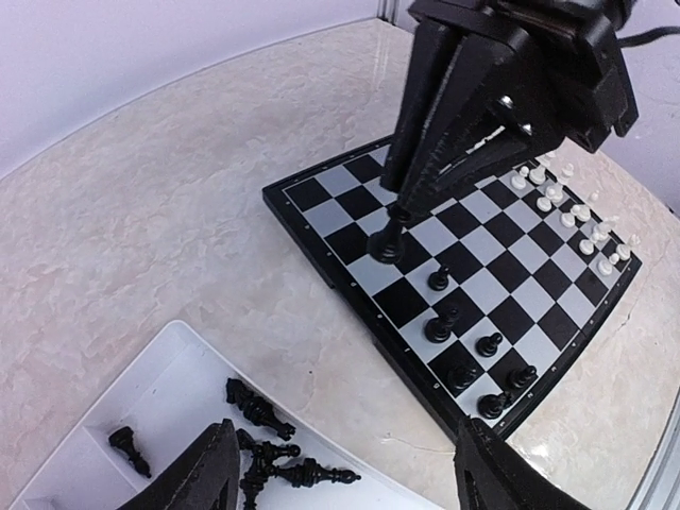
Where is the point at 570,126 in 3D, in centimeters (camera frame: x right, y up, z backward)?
(9.8, 5.5, -13.3)

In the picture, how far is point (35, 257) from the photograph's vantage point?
0.288 metres

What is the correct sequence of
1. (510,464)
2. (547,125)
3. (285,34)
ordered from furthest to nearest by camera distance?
(285,34) → (547,125) → (510,464)

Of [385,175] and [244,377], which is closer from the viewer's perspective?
[385,175]

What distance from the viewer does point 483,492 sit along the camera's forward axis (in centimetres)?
7.3

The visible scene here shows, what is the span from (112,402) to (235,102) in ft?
1.204

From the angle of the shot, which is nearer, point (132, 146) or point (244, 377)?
point (244, 377)

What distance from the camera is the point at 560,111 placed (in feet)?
0.432

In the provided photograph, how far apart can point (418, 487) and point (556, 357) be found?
142mm

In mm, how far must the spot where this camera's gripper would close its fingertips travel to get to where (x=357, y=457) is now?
153

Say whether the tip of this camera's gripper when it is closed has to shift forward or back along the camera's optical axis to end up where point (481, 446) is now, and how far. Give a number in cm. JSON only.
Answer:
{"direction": "back", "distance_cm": 1.8}

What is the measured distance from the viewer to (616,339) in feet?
0.911

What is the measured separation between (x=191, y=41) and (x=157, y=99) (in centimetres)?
11.5

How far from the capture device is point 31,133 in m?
0.370

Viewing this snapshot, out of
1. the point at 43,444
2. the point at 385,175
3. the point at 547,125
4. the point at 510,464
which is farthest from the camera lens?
the point at 43,444

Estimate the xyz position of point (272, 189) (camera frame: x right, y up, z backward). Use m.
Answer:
(-0.062, 0.059, -0.329)

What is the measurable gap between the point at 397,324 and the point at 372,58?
42.9 centimetres

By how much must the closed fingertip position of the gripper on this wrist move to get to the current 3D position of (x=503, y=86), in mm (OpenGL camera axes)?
(56, 110, -21)

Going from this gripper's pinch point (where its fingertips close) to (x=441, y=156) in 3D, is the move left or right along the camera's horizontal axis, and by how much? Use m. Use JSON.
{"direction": "right", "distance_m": 0.037}

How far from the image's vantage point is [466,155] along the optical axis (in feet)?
0.482

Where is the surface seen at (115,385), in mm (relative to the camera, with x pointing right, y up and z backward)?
(-146, -83, -202)

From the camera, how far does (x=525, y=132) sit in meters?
0.135

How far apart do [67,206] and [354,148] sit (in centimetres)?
31.9

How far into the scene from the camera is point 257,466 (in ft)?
0.674

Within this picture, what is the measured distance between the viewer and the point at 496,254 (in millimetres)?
301

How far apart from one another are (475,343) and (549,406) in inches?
3.32
